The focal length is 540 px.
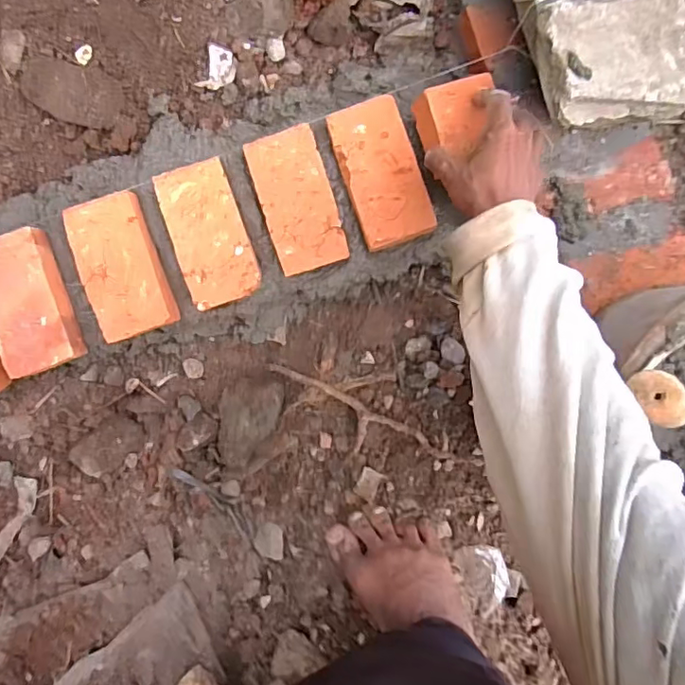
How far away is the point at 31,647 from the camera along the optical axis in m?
0.580

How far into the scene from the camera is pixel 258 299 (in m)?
0.625

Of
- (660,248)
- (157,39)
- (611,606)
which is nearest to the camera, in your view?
(611,606)

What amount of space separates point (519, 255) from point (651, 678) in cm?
27.3

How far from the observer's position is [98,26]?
1.712 ft

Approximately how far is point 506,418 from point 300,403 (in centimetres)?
33.8

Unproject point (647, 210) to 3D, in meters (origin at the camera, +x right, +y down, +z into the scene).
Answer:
(0.330, -0.148, 0.625)

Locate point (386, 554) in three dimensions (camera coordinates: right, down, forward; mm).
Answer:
(39, 207, 570)

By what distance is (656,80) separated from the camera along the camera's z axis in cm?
52.2

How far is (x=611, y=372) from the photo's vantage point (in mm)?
349

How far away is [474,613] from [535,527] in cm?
36.6

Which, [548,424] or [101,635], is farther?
[101,635]

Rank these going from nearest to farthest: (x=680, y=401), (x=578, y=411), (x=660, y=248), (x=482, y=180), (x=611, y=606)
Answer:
(x=611, y=606) < (x=578, y=411) < (x=680, y=401) < (x=482, y=180) < (x=660, y=248)

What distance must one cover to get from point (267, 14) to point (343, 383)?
1.374 ft

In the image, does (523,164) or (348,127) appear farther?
(348,127)

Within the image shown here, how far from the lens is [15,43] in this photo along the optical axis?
0.505 m

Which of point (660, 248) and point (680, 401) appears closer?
point (680, 401)

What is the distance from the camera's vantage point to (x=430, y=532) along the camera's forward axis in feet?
1.957

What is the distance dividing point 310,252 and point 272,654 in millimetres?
403

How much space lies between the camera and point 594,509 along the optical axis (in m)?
0.276

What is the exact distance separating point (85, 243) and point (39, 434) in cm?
26.1

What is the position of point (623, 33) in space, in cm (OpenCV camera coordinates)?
(26.0, -29.0, 51.3)

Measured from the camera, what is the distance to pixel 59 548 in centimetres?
62.7
